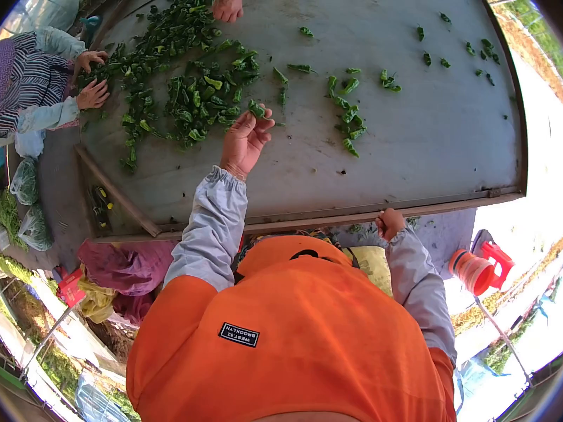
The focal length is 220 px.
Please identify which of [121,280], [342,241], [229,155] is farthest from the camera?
[342,241]

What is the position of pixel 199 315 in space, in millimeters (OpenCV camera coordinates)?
(-88, 114, 203)

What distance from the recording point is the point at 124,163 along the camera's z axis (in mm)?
602

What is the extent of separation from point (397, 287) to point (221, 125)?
601 millimetres

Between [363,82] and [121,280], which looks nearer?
[363,82]

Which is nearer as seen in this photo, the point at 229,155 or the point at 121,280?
the point at 229,155

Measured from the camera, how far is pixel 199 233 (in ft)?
1.17

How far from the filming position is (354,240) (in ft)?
4.75

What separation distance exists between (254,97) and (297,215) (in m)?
0.35

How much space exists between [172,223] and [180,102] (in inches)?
15.08

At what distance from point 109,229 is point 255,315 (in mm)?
818

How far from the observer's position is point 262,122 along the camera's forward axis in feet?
1.39

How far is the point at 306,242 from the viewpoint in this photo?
51.4cm

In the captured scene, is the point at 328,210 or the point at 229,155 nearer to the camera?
the point at 229,155

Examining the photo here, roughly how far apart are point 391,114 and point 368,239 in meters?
1.11

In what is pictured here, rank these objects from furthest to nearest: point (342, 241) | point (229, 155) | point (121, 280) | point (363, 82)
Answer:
point (342, 241)
point (121, 280)
point (363, 82)
point (229, 155)

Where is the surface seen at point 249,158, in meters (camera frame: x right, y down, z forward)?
(-0.065, -0.109, 0.435)

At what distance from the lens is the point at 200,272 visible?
0.31 m

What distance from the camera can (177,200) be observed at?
620mm

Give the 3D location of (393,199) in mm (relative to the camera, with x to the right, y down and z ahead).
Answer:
(333, -35, 581)

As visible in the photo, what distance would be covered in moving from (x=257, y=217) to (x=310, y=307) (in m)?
0.43

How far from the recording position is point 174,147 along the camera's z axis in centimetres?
57.1

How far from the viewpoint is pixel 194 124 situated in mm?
534
